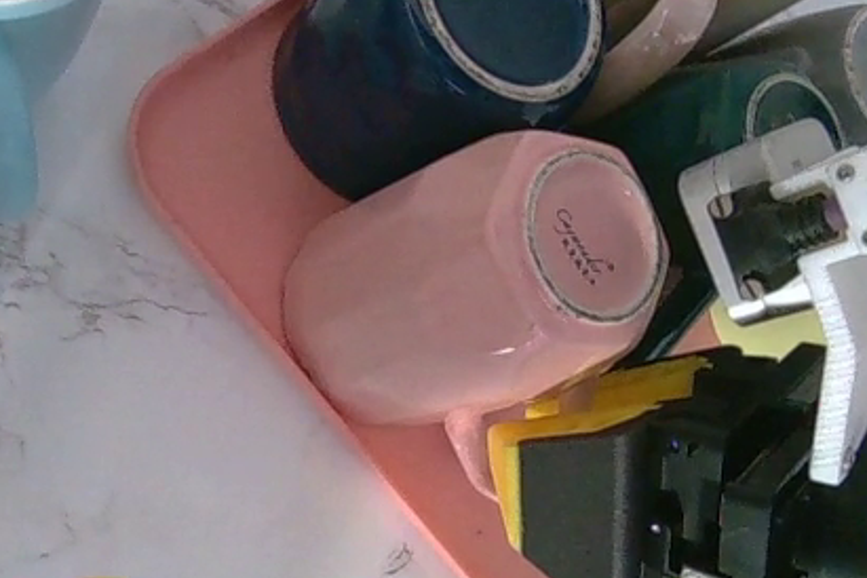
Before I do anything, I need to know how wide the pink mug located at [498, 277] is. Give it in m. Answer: ~0.080 metres
